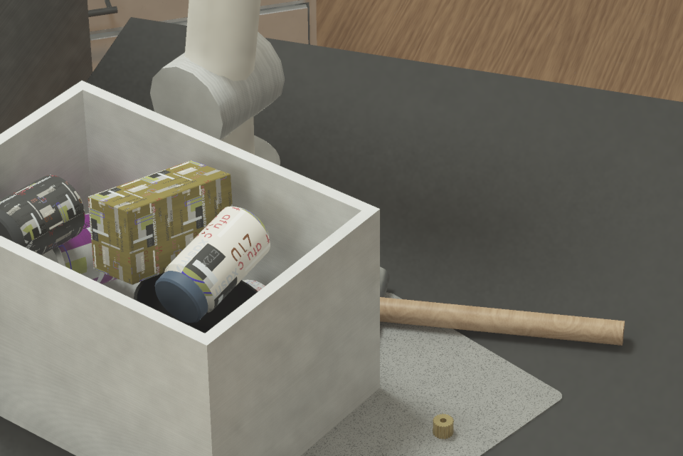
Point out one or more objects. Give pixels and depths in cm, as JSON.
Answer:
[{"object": "box", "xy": [154, 219], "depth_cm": 259.2}, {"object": "gear", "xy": [442, 426], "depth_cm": 265.4}]

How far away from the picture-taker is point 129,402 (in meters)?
2.550

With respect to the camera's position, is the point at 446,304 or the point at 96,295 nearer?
the point at 96,295

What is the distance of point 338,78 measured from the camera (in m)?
3.193

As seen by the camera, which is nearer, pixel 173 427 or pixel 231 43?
pixel 173 427

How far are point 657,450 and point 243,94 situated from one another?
600 mm

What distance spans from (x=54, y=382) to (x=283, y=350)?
0.764 feet

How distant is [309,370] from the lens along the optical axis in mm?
2599

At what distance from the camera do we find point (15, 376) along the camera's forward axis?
2.647 m

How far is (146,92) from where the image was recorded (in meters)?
3.172

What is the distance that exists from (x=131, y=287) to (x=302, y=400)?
32.8cm

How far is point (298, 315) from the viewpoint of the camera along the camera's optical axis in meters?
2.545

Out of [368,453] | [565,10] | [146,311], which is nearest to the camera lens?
[146,311]

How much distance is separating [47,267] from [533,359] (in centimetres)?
53.4

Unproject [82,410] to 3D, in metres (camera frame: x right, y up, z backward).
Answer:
(-0.248, -0.174, -2.603)

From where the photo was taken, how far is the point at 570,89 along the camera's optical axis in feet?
10.396

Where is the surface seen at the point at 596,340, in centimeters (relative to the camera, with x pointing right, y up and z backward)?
(26.0, -11.5, -277.1)

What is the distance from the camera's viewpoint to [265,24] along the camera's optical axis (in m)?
4.397
